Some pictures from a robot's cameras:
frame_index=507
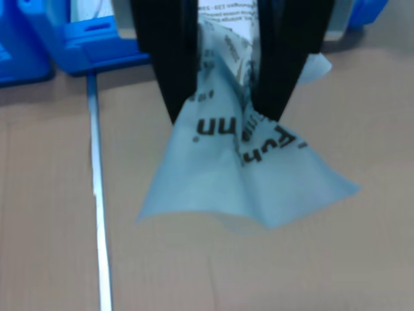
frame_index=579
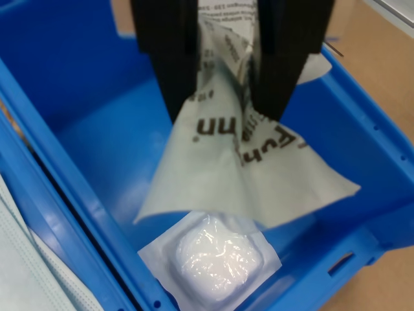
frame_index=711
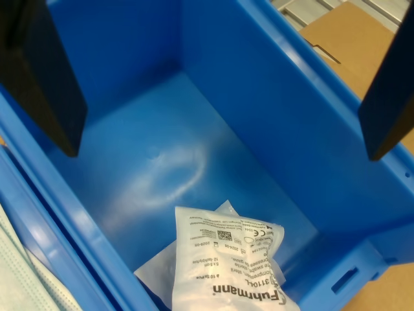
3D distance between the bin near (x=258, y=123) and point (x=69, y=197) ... 6.2 inches
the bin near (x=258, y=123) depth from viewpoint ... 11.4 inches
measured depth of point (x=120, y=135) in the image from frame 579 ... 12.6 inches
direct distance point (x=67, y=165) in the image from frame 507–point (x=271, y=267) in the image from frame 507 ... 7.4 inches
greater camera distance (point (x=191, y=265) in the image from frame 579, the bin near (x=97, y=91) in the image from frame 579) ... the bin near (x=97, y=91) in the image from frame 579
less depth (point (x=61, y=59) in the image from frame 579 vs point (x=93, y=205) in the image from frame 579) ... point (x=93, y=205) in the image from frame 579
